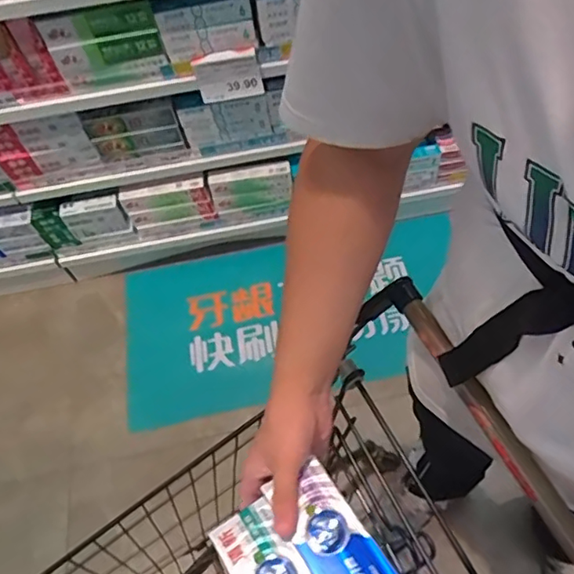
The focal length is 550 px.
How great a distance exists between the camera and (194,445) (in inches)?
54.71

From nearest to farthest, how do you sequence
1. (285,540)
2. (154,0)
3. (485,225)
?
(485,225) < (285,540) < (154,0)

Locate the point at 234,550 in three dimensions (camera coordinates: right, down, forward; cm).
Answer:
(-4.4, 22.0, 46.4)

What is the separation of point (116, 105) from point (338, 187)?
954mm

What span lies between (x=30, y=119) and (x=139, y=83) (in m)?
0.261

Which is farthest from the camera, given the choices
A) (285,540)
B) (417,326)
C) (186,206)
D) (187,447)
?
(186,206)

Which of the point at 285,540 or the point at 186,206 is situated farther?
the point at 186,206

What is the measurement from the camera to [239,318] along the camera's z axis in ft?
5.329

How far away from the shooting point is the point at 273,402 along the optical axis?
49.8 centimetres

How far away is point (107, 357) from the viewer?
163.3cm

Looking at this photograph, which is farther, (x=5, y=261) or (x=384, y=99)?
(x=5, y=261)

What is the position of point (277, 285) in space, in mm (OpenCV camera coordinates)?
(-27, -6, 1600)

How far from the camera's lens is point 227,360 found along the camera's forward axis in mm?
1524

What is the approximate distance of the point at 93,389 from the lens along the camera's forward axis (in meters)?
1.600

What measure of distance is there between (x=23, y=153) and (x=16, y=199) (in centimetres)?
16.1

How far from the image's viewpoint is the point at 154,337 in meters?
1.571

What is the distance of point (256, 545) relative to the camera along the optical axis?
1.530 feet

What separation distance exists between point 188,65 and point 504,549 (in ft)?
4.277

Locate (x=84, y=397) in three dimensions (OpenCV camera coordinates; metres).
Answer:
(-0.564, 0.308, 1.582)

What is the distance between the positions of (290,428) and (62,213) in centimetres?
120.1

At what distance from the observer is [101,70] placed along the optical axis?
1175mm

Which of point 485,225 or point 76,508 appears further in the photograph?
point 76,508

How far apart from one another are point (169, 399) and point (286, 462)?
1034 millimetres
